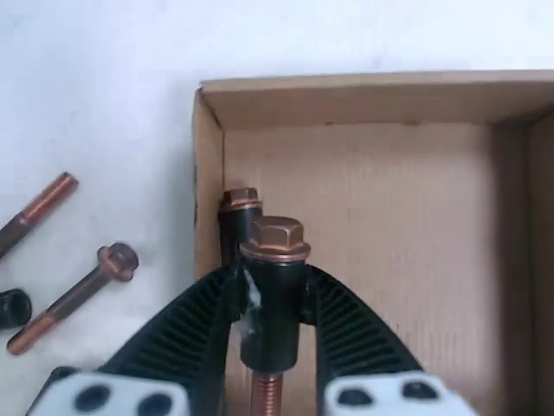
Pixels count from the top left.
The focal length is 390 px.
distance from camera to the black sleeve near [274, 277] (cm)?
Approximately 11.8 centimetres.
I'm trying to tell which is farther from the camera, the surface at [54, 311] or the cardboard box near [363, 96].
The surface at [54, 311] is farther.
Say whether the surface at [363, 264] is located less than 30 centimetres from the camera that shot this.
yes
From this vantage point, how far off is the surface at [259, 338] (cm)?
That's 12.4 centimetres.
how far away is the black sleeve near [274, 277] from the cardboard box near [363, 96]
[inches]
Roughly 3.0 inches.
